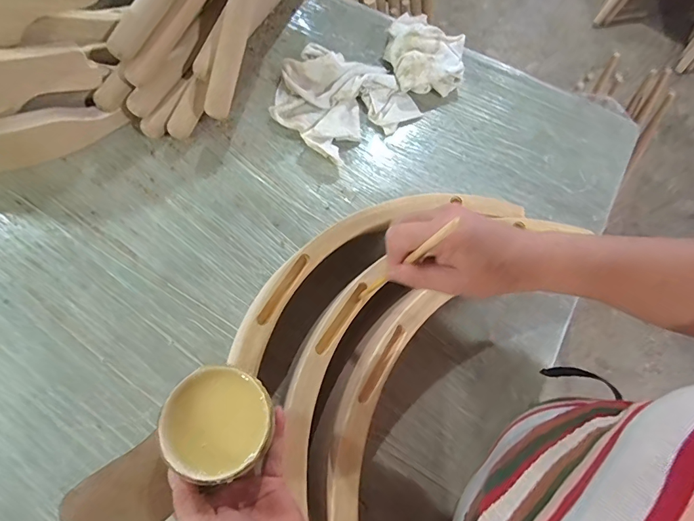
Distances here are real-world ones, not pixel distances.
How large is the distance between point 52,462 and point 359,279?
1.260 ft

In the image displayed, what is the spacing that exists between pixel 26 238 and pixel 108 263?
0.379 ft

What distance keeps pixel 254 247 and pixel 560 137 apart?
485mm

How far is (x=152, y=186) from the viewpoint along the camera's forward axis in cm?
58.0

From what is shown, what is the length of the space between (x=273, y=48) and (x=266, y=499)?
2.135ft

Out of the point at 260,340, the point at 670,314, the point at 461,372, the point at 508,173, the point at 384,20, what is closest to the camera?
the point at 670,314

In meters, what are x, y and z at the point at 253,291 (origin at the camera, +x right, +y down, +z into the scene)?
(-0.119, 0.039, 0.528)

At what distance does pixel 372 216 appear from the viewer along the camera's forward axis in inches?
18.79

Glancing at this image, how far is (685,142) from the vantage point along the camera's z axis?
1.587m

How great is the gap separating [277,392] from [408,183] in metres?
0.333

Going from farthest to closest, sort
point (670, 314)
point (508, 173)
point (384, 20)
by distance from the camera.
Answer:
point (384, 20) > point (508, 173) > point (670, 314)

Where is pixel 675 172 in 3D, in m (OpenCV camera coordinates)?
(1.244, -0.334, 1.572)

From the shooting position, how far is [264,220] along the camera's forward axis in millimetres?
564

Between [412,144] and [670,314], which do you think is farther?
[412,144]

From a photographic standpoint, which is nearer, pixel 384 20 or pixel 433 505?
pixel 433 505

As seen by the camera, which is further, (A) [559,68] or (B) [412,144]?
(A) [559,68]

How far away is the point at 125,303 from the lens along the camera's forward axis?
51.6 cm

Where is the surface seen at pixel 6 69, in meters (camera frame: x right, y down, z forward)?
(-0.391, -0.219, 0.476)

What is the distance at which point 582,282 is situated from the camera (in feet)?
1.004

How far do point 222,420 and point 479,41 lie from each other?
6.729 ft

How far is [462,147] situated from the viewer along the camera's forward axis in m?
0.621

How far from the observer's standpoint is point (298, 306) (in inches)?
20.91

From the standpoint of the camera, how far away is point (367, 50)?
68.8cm
